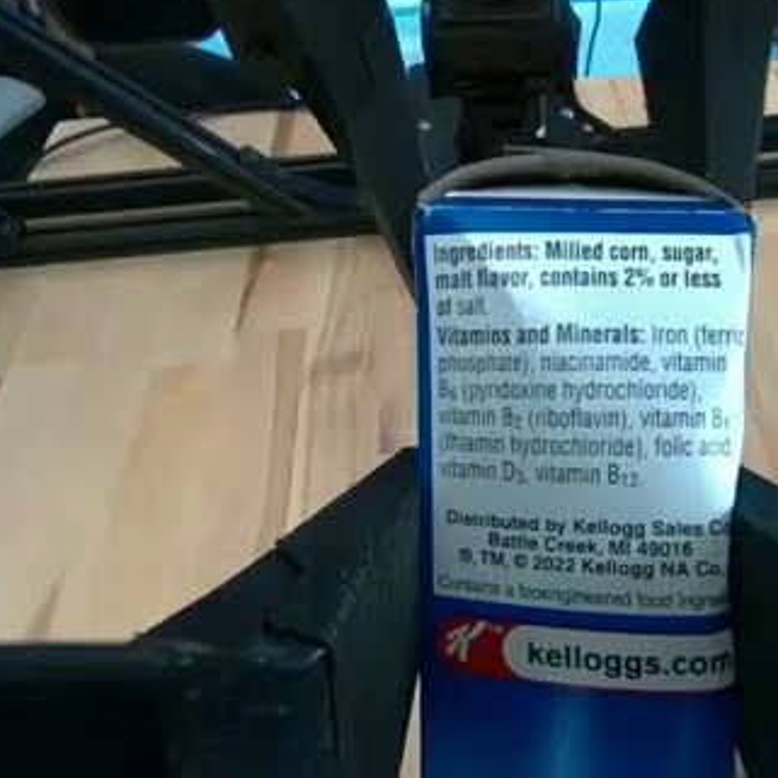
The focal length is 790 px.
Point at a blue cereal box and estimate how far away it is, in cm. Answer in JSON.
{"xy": [582, 284], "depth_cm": 8.8}
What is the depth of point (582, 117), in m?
0.570
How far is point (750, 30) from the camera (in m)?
0.128
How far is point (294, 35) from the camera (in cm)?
12.3
